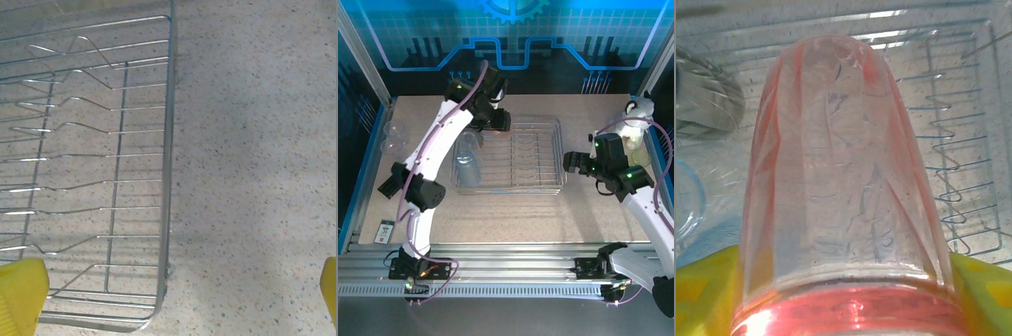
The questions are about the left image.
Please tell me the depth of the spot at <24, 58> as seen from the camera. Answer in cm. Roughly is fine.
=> 45 centimeters
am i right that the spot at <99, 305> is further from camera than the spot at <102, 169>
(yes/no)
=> No
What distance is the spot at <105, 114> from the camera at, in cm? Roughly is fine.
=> 38 centimeters
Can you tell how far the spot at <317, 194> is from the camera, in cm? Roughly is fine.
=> 28 centimeters
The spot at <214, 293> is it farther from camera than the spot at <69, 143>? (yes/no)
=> No
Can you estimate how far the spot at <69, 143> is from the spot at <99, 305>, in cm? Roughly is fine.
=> 21 centimeters
